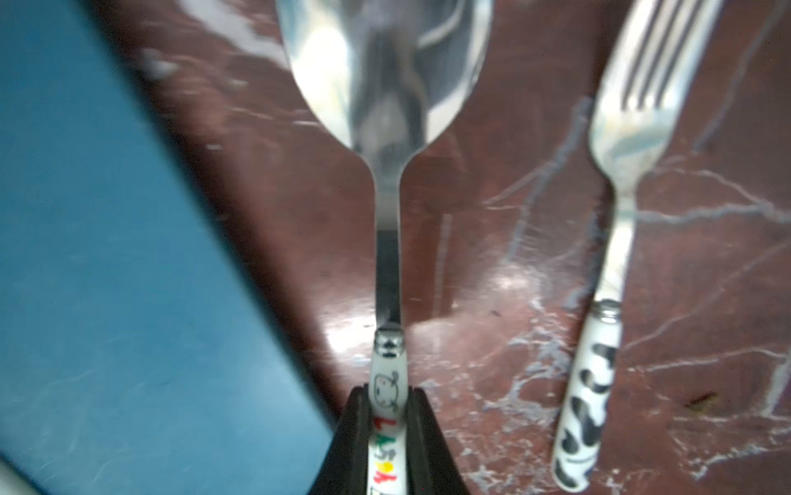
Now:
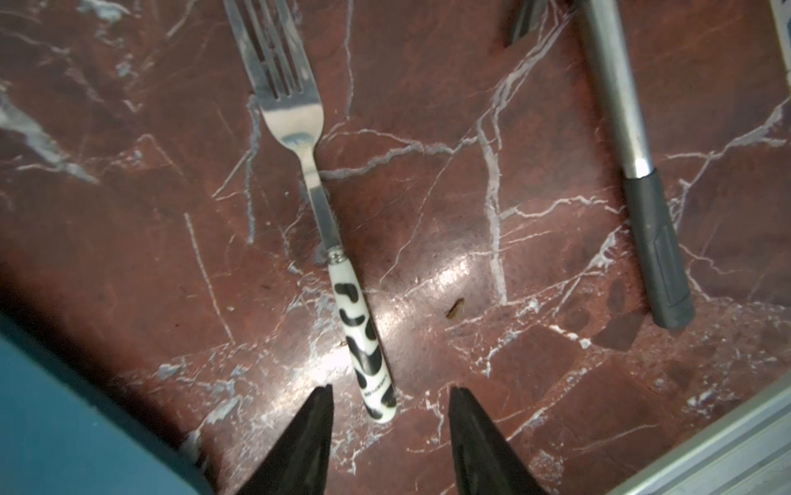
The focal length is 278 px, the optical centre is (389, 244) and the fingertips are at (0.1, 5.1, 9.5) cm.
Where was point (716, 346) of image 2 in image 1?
out of view
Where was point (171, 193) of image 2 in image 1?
[441, 188]
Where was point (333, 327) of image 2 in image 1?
[549, 375]
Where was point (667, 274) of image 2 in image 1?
out of view
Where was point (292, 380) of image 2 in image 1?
[478, 410]
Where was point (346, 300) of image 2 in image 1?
[601, 364]
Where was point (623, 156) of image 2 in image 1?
out of view
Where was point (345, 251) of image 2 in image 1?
[621, 311]
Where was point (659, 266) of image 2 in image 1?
out of view
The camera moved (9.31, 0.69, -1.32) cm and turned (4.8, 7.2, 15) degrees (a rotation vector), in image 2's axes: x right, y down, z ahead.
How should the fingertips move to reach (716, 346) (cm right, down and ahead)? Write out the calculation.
Same point in image 1: out of view, so can't triangulate
Depth by eye ≈ 16.1 cm
Right of the camera ≈ 19.1 cm
Down from the camera ≈ 5.5 cm
Offset = (right, down, depth) - fingertips = (19.1, 5.5, 16.1) - (0.1, 5.1, 9.5) = (19.0, 0.4, 6.6) cm
If I closed now, would that point be between the fingertips? no
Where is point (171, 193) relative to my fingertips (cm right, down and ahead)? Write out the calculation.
Same point in image 1: (441, 188)
Lens distortion: small
Without the rotation = (441, 188) rotated by (-4.8, -7.2, -15) degrees = (393, 205)
Parallax in x = 393 - 171 = 222 px
Pixels from centre = 393 - 389 = 4 px
Depth = (focal length × move right - pixels from centre × move ahead) / parallax = (278 × 9.31 - 4 × (-1.32)) / 222 = (2588.18 - (-5.28)) / 222 = 2593.46 / 222 = 11.7 cm
Right of the camera = (x - centre x) × depth / focal length = (171 - 389) × 11.7 / 278 = -9.2 cm
Down from the camera = (y - centre y) × depth / focal length = (193 - 244) × 11.7 / 278 = -2.1 cm
Offset = (right, down, depth) - fingertips = (-9.2, -2.1, 11.7) - (0.1, 5.1, 9.5) = (-9.3, -7.2, 2.2) cm
If I closed now, would that point be between the fingertips? no
